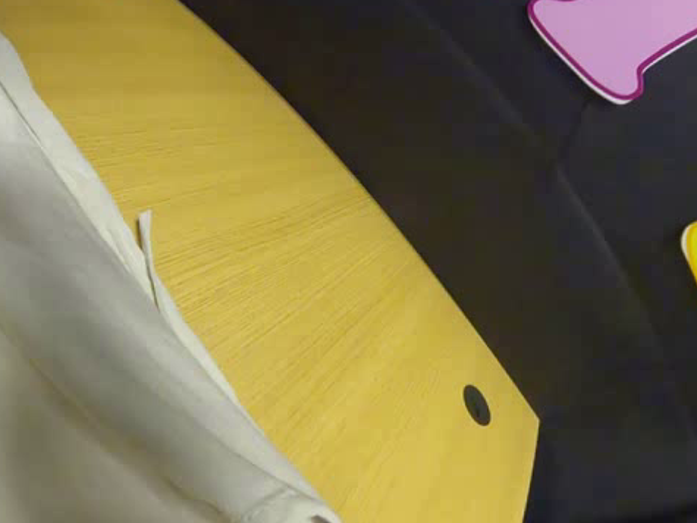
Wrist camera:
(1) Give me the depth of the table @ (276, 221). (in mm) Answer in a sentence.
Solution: It's about 460 millimetres away.
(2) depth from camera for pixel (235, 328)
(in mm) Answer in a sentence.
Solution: Its depth is about 339 millimetres.
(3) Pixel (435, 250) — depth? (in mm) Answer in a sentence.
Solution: Pixel (435, 250) sits about 619 millimetres away.
